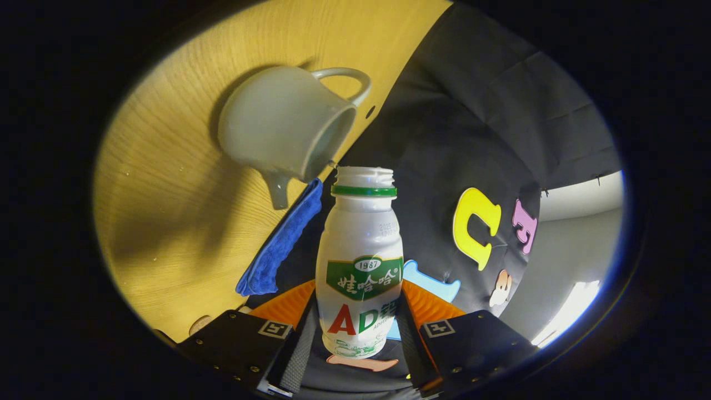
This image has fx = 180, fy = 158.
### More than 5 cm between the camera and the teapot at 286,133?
yes

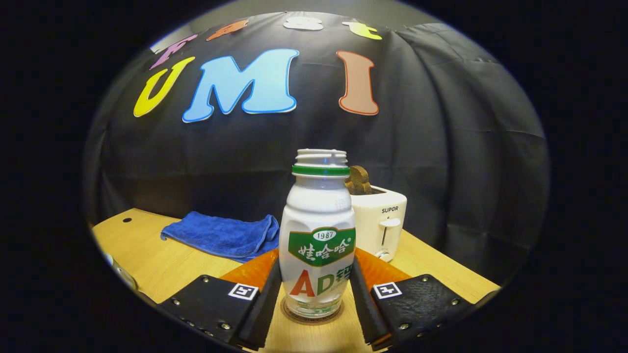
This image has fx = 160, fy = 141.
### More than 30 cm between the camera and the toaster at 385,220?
no

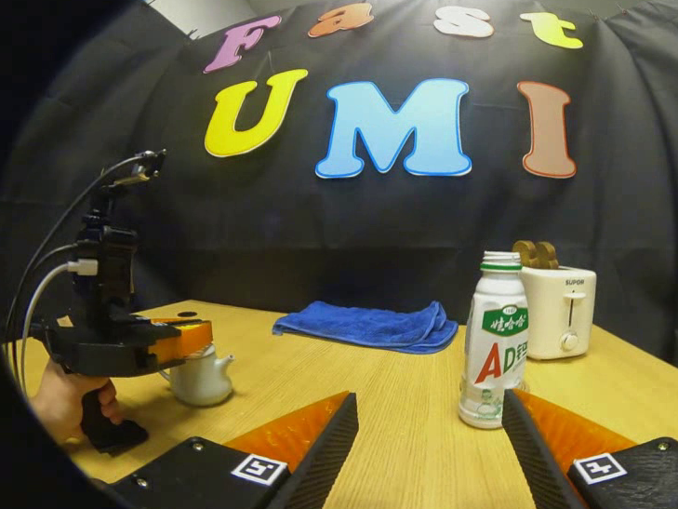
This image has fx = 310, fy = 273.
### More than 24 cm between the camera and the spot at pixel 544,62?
yes

